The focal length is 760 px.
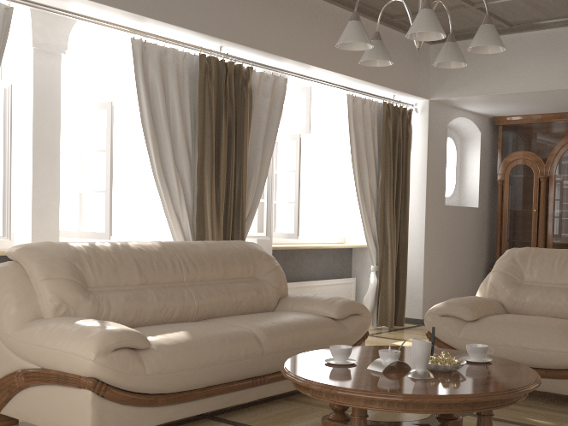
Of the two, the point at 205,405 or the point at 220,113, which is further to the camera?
the point at 220,113

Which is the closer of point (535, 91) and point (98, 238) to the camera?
point (98, 238)

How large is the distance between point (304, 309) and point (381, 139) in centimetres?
306

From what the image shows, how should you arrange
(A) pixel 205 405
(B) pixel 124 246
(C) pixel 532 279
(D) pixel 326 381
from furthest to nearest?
(C) pixel 532 279 > (B) pixel 124 246 > (A) pixel 205 405 > (D) pixel 326 381

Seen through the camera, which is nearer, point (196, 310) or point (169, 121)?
point (196, 310)

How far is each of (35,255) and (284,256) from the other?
148 inches

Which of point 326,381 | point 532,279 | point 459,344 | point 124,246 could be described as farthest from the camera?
point 532,279

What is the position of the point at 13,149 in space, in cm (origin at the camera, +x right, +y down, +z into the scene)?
(-181, -42, 524)

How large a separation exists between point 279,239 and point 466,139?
2.73 metres

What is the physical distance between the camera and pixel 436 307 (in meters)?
4.76

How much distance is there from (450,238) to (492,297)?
307 centimetres

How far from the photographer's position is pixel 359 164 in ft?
23.4

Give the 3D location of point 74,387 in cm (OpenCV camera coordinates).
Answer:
(-89, 75, 327)

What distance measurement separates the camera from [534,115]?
27.5 feet

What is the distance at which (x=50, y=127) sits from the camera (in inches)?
198

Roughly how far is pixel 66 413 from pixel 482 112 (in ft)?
20.7

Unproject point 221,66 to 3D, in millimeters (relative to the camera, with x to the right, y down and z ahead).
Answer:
(-442, -1054, 5572)

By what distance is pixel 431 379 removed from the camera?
311cm

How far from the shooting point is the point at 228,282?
15.3 feet

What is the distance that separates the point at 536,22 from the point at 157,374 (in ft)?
16.7

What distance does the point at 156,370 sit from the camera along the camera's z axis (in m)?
3.43

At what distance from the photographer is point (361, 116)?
705 centimetres

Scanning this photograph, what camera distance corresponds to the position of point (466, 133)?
342 inches
